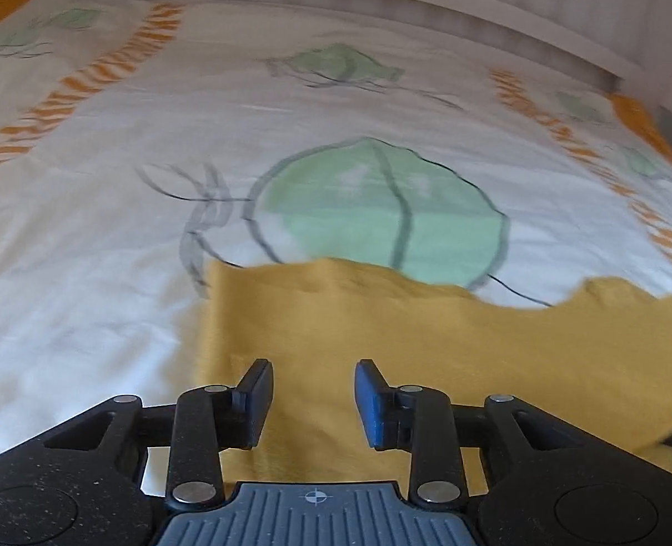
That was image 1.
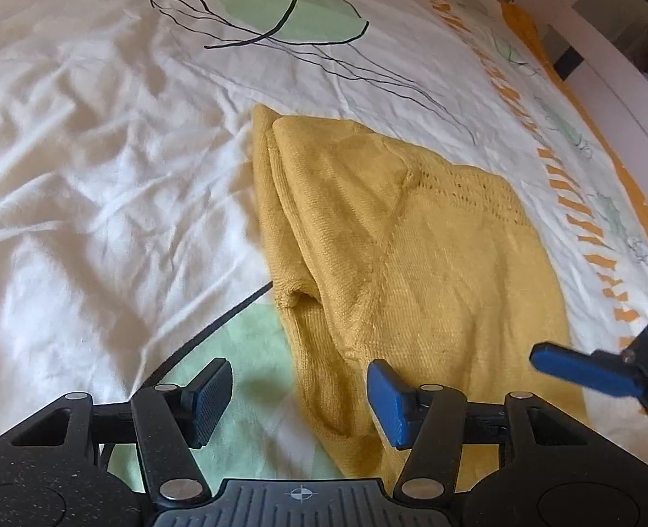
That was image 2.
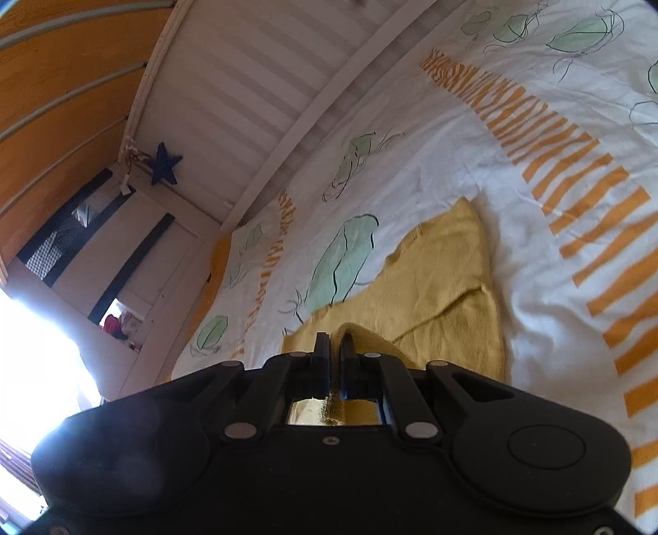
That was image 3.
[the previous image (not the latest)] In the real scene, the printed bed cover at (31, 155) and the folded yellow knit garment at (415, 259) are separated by 0.20m, point to point.
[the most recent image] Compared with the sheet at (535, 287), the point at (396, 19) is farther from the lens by 0.59m.
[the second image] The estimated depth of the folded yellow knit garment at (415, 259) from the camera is 0.21m.
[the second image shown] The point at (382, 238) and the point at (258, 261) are 0.06m apart.
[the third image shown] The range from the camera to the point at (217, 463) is 0.05m.
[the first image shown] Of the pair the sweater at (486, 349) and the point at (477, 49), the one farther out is the point at (477, 49).
